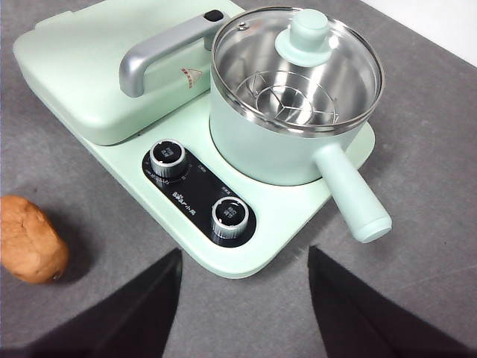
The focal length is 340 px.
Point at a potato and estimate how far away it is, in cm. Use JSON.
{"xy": [35, 255], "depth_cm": 28.7}
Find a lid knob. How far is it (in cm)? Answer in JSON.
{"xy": [302, 44], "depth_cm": 27.6}
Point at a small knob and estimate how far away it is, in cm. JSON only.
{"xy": [229, 210], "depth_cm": 29.9}
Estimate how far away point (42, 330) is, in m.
0.30
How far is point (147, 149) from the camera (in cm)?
34.4
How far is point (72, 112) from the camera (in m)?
0.33
